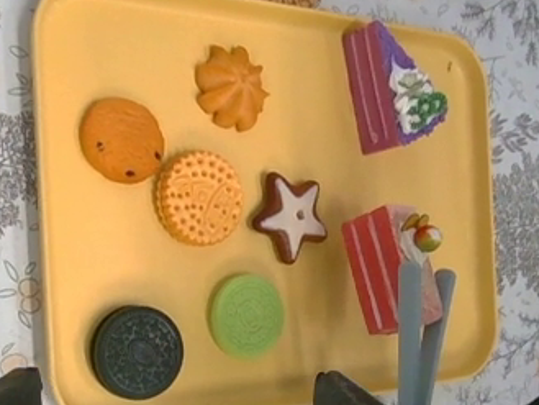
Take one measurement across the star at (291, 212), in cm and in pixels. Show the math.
Actual size ≈ 4.3 cm
Endpoints: (265, 182), (314, 240)
Size in pixels = √((314 - 265)² + (240 - 182)²) = 76 px
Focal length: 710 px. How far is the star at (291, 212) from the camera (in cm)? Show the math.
Depth = focal length × actual size / size in pixels = 710 × 4.3 / 76 = 40.2 cm
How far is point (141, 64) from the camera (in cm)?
35.5
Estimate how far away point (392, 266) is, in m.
0.370
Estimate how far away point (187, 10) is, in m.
0.366
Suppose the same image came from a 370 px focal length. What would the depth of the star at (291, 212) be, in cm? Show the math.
Depth = focal length × actual size / size in pixels = 370 × 4.3 / 76 = 20.9 cm
